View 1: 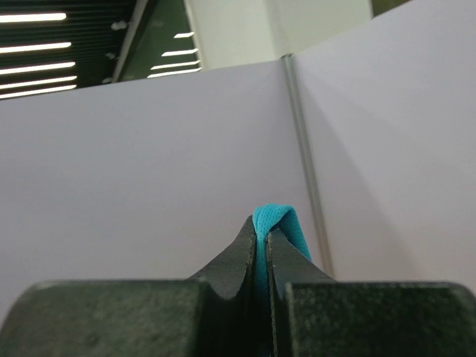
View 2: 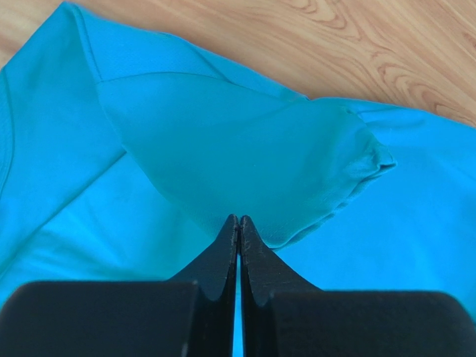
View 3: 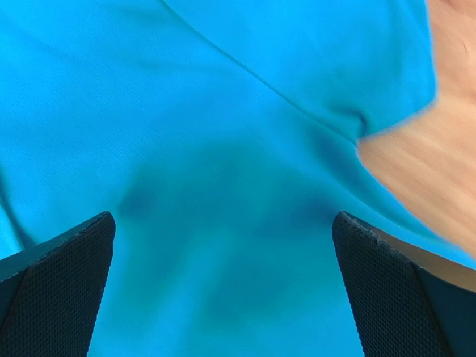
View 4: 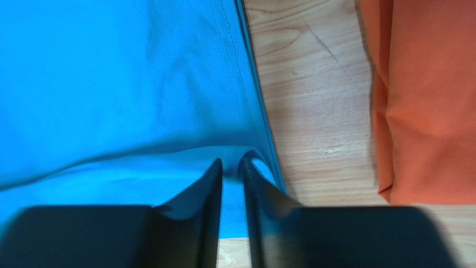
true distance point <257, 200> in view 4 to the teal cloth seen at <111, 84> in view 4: 16.5 cm
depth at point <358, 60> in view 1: 69.2 cm
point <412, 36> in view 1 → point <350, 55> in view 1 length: 15.8 cm
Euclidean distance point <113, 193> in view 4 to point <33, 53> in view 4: 13.9 cm
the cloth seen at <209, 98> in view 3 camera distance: 16.4 cm
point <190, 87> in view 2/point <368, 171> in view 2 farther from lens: point <368, 171> in view 2
